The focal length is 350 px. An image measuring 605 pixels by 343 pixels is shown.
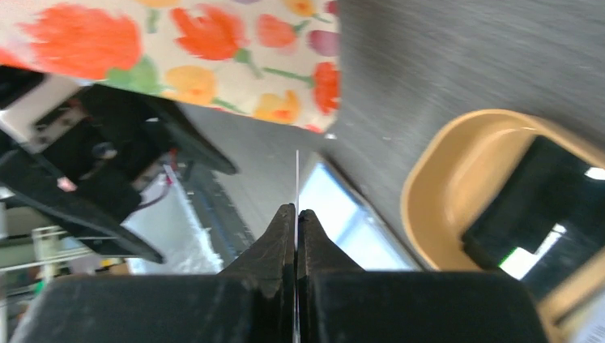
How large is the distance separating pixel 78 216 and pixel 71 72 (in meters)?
0.119

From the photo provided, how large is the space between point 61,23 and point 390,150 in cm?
22.9

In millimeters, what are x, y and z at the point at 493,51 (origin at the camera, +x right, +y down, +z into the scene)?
(123, -77, 222)

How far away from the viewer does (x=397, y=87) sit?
28.1 centimetres

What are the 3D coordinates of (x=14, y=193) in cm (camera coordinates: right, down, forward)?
(-18.7, 1.4, 22.7)

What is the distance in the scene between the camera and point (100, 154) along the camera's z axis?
282mm

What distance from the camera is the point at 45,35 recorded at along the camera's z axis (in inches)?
6.08

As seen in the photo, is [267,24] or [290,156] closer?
[267,24]

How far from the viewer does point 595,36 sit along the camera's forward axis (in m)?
0.182

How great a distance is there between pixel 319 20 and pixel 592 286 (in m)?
0.215

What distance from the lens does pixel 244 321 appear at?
0.036m

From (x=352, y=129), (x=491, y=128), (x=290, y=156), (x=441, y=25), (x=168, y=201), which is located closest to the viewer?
(x=491, y=128)

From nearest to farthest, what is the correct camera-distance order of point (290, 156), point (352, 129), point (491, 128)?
1. point (491, 128)
2. point (352, 129)
3. point (290, 156)

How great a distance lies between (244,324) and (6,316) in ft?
13.566

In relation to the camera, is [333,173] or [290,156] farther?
[290,156]

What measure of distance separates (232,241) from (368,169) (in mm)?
284

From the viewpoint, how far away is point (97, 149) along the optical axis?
280 millimetres

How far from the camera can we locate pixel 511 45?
8.42 inches

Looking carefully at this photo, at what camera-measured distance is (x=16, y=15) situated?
0.150 m

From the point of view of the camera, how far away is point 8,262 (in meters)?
3.260

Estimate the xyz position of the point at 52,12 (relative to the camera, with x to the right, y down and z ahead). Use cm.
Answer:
(-11.0, -7.0, 15.4)

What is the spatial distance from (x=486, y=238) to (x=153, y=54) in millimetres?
221

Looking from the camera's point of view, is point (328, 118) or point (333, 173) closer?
point (328, 118)
